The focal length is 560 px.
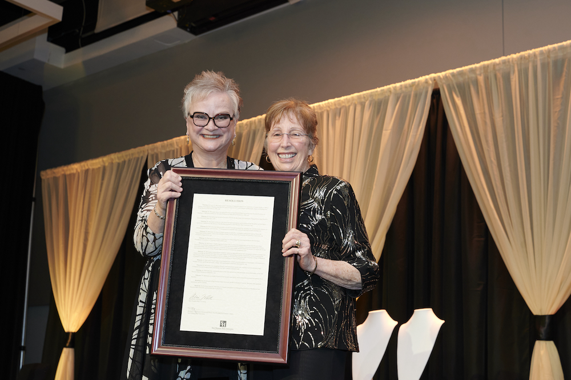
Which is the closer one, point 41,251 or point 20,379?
point 20,379

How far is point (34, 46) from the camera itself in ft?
20.8

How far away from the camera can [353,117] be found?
419 centimetres

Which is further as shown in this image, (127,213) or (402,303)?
(127,213)

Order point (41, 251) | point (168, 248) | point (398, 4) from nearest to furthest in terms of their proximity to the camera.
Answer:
point (168, 248) < point (398, 4) < point (41, 251)

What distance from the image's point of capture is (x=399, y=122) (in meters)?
3.91

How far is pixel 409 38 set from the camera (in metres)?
4.31

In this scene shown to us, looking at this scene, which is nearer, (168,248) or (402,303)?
(168,248)

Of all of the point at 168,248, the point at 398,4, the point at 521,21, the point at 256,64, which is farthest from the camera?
the point at 256,64

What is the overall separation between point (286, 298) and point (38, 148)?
6688 mm

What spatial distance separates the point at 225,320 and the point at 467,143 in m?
2.49

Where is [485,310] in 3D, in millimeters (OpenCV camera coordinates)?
(1235, 740, 3469)

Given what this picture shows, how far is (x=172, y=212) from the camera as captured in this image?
167 cm

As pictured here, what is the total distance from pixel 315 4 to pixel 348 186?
3.55m

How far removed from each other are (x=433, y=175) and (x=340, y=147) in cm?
71

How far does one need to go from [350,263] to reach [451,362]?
2132mm

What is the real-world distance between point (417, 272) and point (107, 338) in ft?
11.8

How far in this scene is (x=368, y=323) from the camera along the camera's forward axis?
2.95 metres

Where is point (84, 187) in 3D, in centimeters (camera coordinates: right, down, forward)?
(-223, -3, 626)

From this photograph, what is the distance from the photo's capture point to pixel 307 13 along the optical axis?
5.05 meters

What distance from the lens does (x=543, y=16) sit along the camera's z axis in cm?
368

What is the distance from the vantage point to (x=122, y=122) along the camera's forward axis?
21.1 ft

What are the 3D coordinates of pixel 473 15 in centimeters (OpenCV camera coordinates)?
(133, -124, 400)
